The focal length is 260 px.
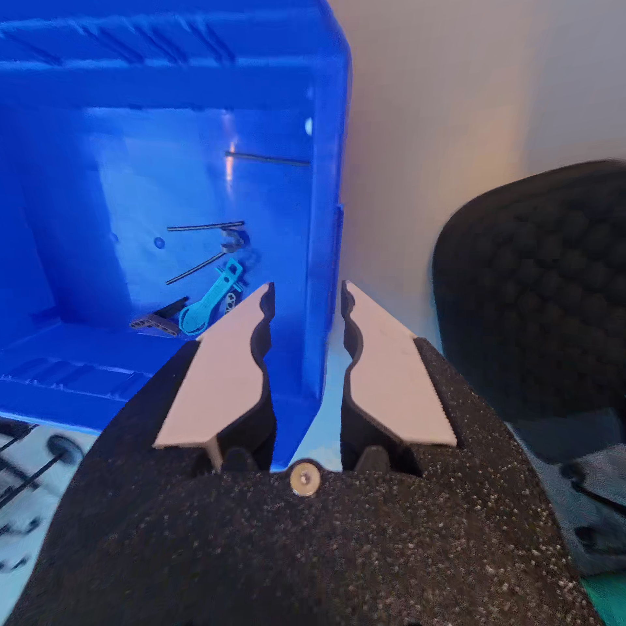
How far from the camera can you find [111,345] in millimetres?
243

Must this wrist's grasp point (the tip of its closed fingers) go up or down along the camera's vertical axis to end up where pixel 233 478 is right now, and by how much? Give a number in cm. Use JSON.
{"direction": "down", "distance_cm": 4.7}

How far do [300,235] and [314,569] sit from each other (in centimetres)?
18.4

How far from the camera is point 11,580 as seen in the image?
96.71 inches

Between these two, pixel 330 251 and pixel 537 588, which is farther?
pixel 330 251

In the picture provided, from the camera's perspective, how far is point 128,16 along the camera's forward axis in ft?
0.33

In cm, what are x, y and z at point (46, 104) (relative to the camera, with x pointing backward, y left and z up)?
(-18.6, 18.9, 14.8)

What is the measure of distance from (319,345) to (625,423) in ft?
1.26

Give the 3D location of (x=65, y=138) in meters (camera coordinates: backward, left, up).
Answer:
(-0.198, 0.186, 0.132)

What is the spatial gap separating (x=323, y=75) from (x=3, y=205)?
28.0 centimetres

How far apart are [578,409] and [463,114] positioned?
22.5 centimetres

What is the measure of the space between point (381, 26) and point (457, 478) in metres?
0.21

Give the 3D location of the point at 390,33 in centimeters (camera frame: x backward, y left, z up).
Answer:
(-14.5, -4.3, 15.5)

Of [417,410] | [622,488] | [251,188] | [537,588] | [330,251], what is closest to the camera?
[537,588]

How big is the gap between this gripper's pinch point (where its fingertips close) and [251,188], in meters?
0.10

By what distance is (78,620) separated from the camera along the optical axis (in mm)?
37

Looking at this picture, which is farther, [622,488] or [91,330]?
[622,488]

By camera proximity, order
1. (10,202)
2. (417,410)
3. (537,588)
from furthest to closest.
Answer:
1. (10,202)
2. (417,410)
3. (537,588)

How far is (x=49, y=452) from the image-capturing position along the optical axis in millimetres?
1602

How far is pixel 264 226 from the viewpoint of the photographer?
0.652 ft

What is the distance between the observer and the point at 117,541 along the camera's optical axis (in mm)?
44

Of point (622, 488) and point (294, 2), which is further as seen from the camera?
point (622, 488)

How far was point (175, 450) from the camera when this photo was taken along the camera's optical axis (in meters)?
0.06

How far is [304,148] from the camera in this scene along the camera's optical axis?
0.17m

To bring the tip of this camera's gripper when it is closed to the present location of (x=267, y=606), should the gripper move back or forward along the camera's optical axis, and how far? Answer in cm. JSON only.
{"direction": "back", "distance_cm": 11.5}

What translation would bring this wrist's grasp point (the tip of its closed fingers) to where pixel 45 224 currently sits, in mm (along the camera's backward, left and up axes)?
(-77, 234, 63)

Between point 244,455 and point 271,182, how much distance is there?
0.18 m
